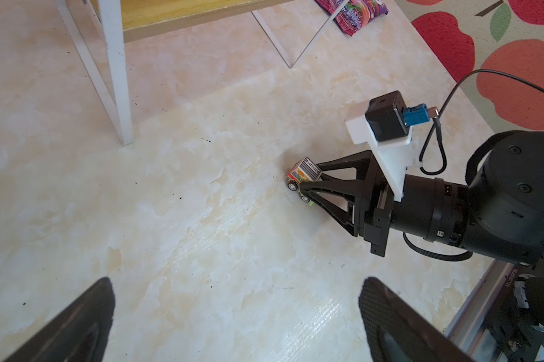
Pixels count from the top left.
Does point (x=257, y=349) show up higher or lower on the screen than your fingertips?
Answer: lower
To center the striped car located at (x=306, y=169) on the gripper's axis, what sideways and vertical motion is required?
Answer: right by 9.0cm, then down by 8.6cm
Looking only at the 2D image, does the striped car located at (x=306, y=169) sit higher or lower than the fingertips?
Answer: higher
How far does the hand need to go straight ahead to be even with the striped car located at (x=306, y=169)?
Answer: about 21.5cm
